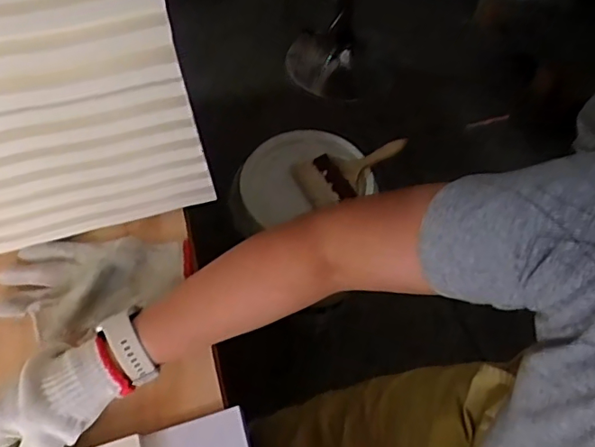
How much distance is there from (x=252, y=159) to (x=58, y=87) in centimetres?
58.6

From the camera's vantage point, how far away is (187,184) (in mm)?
512

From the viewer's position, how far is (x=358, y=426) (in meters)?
0.67

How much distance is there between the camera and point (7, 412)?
15.07 inches

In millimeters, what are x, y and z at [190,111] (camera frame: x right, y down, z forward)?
(-86, -90, 435)

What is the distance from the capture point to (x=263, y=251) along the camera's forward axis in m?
0.43

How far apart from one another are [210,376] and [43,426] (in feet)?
0.43

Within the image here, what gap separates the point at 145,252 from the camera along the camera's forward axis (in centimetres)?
50.0

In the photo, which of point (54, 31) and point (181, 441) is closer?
point (54, 31)

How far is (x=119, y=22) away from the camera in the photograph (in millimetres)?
349

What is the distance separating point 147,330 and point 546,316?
0.913 ft

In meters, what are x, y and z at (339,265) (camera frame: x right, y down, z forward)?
(0.033, 0.033, 0.424)

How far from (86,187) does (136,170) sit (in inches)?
1.86

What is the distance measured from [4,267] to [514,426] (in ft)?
1.48

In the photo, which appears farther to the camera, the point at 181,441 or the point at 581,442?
the point at 181,441

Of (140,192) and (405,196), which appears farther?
(140,192)

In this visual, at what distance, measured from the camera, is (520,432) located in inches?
12.60

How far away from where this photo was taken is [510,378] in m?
0.55

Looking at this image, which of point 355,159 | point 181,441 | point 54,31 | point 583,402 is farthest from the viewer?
point 355,159

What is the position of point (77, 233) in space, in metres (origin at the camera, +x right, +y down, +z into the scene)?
(-0.215, 0.010, 0.531)

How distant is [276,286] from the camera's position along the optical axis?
1.385 feet

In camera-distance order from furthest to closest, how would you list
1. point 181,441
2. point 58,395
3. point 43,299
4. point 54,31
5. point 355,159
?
1. point 355,159
2. point 43,299
3. point 181,441
4. point 58,395
5. point 54,31

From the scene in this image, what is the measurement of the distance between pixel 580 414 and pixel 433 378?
0.37 metres
